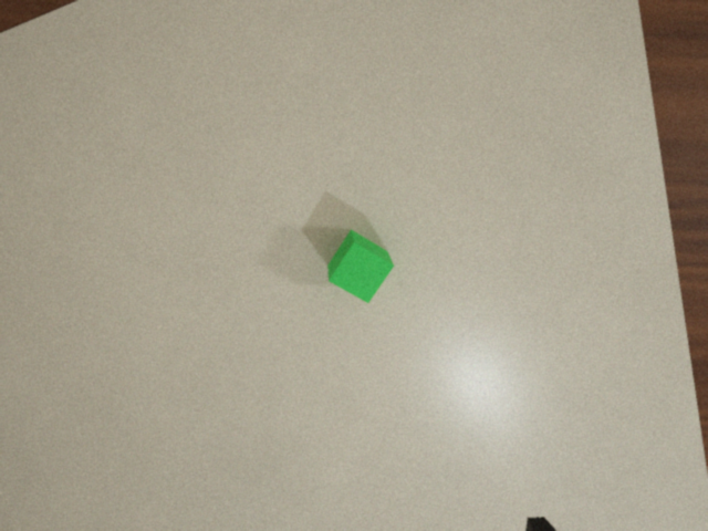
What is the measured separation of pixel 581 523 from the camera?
0.293 metres

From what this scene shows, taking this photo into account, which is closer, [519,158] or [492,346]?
[519,158]

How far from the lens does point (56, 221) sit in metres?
0.212

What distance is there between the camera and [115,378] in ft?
0.784

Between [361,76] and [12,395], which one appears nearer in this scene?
[361,76]

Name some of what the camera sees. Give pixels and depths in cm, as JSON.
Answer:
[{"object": "cube", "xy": [360, 267], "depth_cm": 20.7}]

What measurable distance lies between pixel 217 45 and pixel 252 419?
0.580ft

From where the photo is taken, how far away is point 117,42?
7.51 inches

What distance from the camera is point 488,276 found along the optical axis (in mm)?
235

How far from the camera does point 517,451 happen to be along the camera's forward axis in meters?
0.272

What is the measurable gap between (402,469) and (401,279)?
0.113 metres

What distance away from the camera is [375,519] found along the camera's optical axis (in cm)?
28.1

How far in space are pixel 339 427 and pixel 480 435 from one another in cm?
7.8

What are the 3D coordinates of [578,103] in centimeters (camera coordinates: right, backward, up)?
(9.7, -21.1, 7.0)

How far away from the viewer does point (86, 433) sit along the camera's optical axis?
0.248 meters

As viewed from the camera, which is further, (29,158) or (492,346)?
(492,346)

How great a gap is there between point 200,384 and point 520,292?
0.164 metres

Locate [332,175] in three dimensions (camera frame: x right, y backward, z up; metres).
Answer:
(-0.009, -0.214, 0.039)
